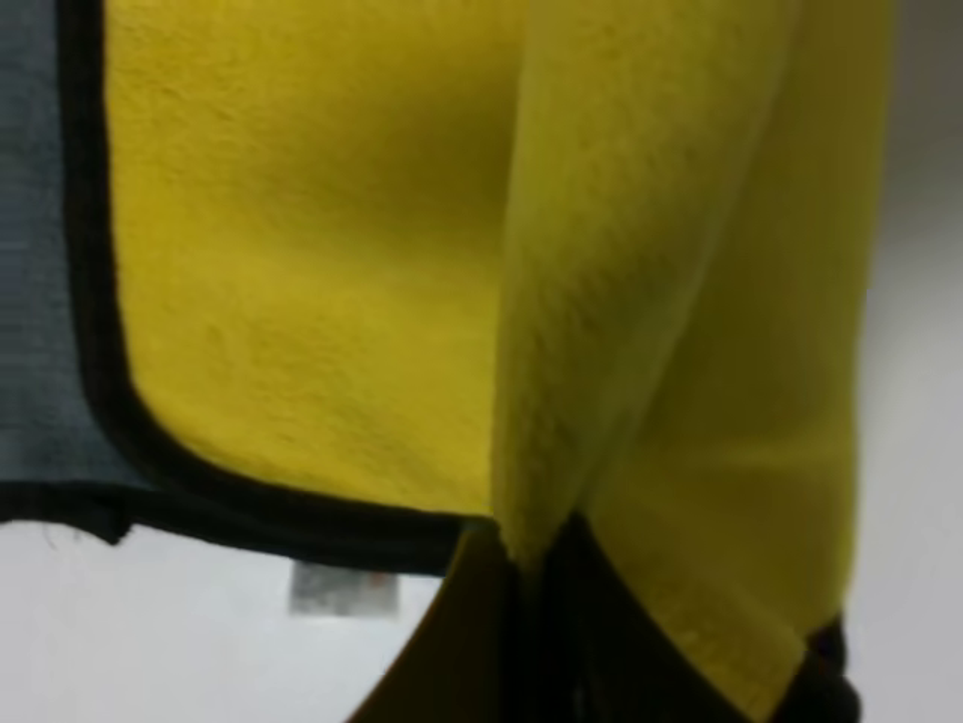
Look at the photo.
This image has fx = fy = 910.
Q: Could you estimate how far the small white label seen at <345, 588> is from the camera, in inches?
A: Around 8.2 in.
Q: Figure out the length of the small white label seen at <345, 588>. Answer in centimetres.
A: around 2.5 cm
